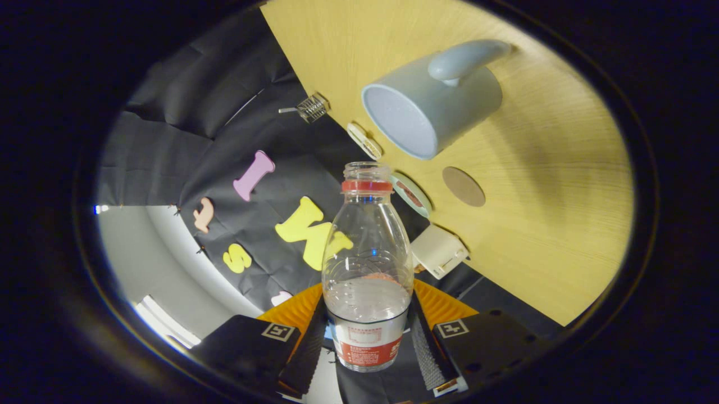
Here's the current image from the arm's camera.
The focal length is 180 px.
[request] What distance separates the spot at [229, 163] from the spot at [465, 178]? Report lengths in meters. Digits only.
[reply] 1.084
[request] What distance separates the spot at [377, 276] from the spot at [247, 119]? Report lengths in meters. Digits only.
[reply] 1.155
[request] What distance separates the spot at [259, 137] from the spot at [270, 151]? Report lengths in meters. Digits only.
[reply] 0.130
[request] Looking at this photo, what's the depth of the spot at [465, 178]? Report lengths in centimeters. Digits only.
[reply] 26.7
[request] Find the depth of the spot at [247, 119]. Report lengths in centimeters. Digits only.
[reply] 77.3
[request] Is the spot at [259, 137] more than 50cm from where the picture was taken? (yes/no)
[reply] yes
